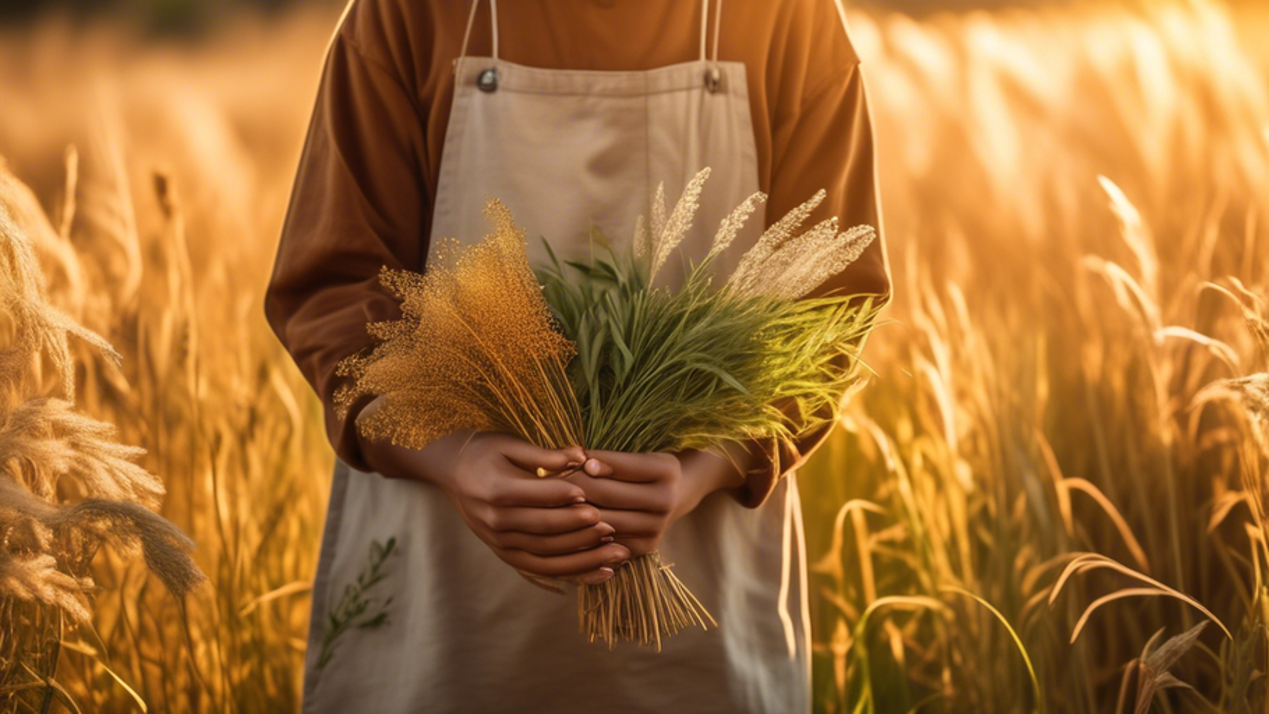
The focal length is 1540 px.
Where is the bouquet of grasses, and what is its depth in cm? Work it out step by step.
Position in the image: (621, 357)
Endpoints: (340, 391), (868, 332)
Apparent size = sqrt((868 - 340)**2 + (391 - 332)**2) = 531 px
Real size ~ 42.0 cm
Distance from the camera = focal length * real size / apparent size = 1540 * 42.0 / 531 = 121.8 cm
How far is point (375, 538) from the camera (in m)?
1.431
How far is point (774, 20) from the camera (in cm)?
141.0
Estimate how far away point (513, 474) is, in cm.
119.9
